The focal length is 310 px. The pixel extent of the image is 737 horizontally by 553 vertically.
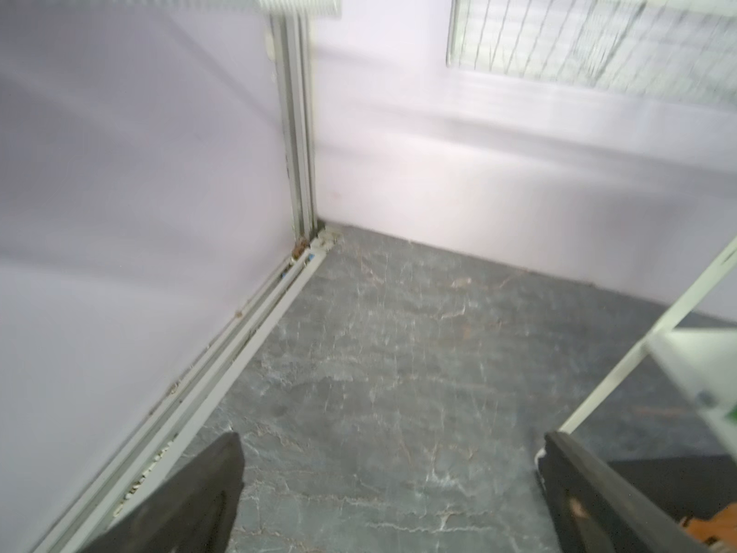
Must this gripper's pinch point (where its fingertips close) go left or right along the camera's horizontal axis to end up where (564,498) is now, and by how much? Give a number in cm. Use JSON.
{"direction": "right", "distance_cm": 4.7}

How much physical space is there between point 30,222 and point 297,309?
0.23 meters

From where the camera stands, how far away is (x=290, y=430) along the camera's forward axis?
0.29m

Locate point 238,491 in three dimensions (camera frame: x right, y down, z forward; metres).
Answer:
(-0.040, 0.062, 0.099)

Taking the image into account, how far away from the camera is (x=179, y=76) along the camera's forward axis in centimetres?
28.5

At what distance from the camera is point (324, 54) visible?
16.10 inches

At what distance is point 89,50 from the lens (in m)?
0.22

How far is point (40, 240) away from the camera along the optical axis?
218 millimetres

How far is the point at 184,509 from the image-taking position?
73 mm

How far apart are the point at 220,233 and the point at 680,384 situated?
0.41 metres

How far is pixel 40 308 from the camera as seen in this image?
22.6 cm

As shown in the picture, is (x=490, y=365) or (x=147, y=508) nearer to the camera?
(x=147, y=508)

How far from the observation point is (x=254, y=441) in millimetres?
278

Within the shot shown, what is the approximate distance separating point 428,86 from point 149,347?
41.7 centimetres

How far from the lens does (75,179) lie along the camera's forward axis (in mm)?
228

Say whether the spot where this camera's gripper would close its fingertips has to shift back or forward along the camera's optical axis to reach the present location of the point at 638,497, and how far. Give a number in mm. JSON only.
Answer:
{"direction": "back", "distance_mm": 30}

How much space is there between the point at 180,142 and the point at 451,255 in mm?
372

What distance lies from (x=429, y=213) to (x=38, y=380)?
43.8cm

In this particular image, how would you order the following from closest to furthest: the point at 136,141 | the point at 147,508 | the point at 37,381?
the point at 147,508 < the point at 37,381 < the point at 136,141

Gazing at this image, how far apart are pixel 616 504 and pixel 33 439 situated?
34.5cm

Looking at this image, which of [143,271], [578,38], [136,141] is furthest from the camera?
[143,271]

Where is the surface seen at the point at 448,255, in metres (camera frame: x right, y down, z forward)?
(0.130, -0.031, 0.490)

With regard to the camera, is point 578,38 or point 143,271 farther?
point 143,271

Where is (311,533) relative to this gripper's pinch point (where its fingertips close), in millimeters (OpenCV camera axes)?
(-48, 127, 137)

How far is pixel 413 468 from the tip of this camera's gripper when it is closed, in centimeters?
20.2

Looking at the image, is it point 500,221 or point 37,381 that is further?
point 500,221

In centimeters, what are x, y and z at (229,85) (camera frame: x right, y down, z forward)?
(-14.8, -19.2, 34.2)
